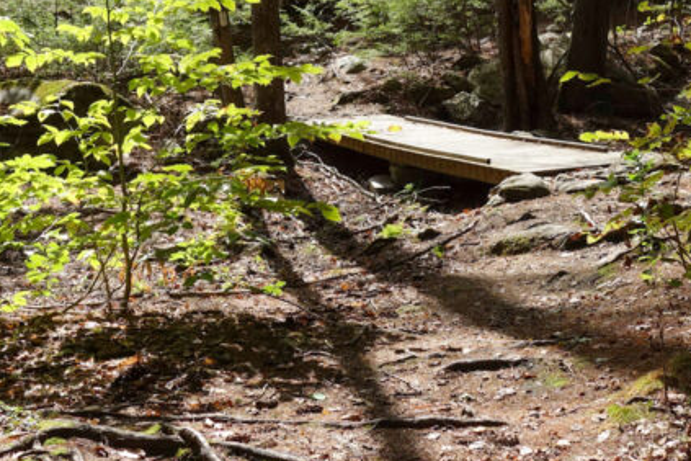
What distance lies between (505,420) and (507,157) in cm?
489

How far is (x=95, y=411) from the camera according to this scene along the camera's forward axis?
4667 mm

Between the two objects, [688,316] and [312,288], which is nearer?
[688,316]

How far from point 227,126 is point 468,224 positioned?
3.10m

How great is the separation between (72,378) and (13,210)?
3.27 ft

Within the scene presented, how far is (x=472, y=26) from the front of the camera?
14266 mm

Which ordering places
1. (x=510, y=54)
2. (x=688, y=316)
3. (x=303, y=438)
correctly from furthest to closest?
(x=510, y=54) → (x=688, y=316) → (x=303, y=438)

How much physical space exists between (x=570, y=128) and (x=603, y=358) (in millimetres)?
7315

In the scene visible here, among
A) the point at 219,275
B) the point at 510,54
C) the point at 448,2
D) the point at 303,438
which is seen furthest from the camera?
the point at 448,2

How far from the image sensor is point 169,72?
5406 millimetres

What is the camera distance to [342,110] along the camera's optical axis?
13355mm

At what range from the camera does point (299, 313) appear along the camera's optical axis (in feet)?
21.5

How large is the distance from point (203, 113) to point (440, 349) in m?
1.93

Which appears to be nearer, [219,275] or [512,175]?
[219,275]

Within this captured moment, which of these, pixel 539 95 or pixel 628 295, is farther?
pixel 539 95

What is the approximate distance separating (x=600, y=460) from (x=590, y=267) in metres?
2.70

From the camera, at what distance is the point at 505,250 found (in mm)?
7276

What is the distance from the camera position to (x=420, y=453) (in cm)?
418

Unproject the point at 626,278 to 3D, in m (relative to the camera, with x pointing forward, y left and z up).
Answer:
(5.99, -1.73, -0.28)

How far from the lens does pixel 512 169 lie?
8.49 meters

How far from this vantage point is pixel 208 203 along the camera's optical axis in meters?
5.51

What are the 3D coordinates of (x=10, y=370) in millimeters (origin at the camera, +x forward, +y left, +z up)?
(5313, 1837, -752)

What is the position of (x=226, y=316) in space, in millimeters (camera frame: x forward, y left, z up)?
(6380, 789, -550)
